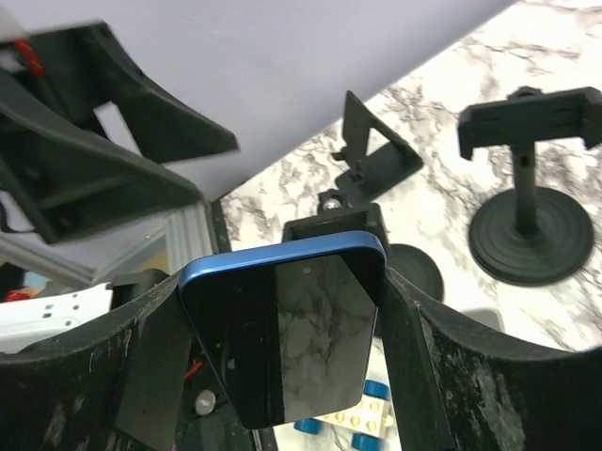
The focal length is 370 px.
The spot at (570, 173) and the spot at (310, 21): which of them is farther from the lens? spot at (310, 21)
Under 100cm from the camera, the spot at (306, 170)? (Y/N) Y
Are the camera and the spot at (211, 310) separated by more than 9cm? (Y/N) Y
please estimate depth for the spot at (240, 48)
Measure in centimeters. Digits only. 53.9
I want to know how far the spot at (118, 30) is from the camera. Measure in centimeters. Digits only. 47.6
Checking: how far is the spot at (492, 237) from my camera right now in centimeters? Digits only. 38.2
